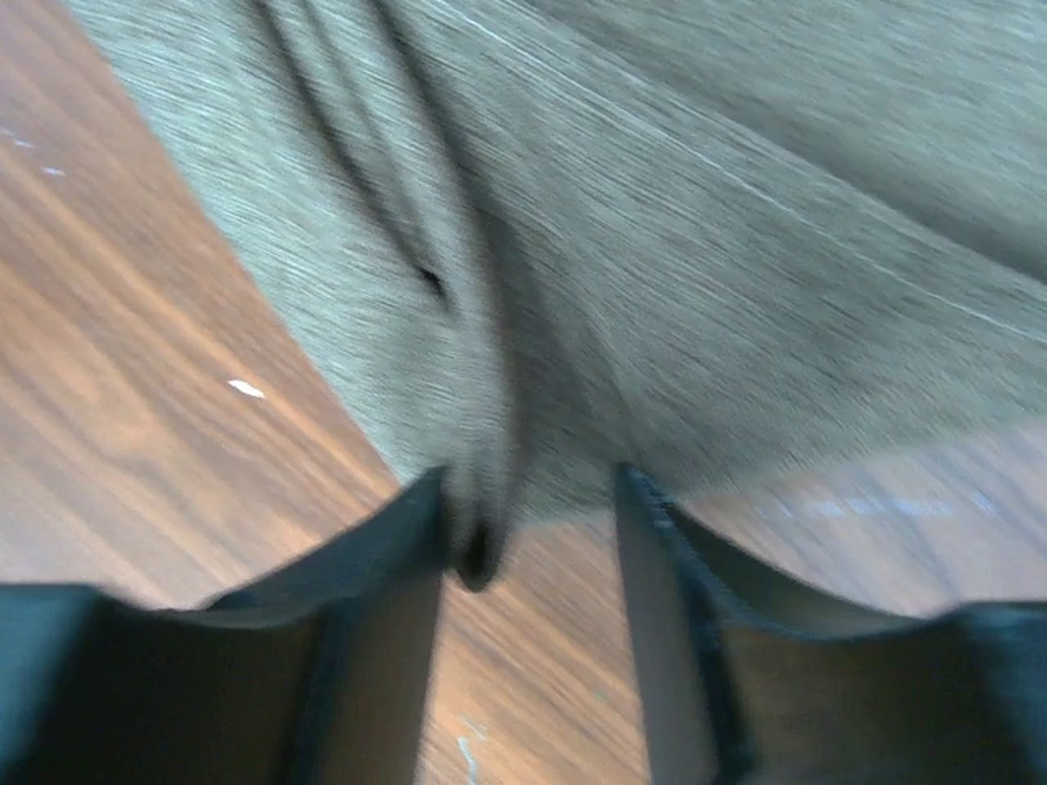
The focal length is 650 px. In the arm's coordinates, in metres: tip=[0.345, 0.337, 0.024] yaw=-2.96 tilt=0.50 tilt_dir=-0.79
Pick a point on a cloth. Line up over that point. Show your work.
Cloth: pixel (717, 244)
Going straight down, the gripper lands at: (530, 480)
Gap right in the image ≈ 0.035 m
Gap up in the image ≈ 0.057 m
Image right, in the arm's axes = (cos(yaw), sin(yaw)) = (cos(-2.96), sin(-2.96)) = (-0.984, -0.181)
Image up, in the arm's axes = (-sin(yaw), cos(yaw)) = (0.181, -0.984)
Move = gap right * image right + gap up * image up = 0.035 * (-0.984, -0.181) + 0.057 * (0.181, -0.984) = (-0.024, -0.062) m
New position = tip + move = (0.345, 0.337) + (-0.024, -0.062) = (0.321, 0.275) m
Distance to move = sqrt((-0.024)^2 + (-0.062)^2) = 0.066 m
Already lined up (within 0.02 m)? 0.066 >= 0.02, so no
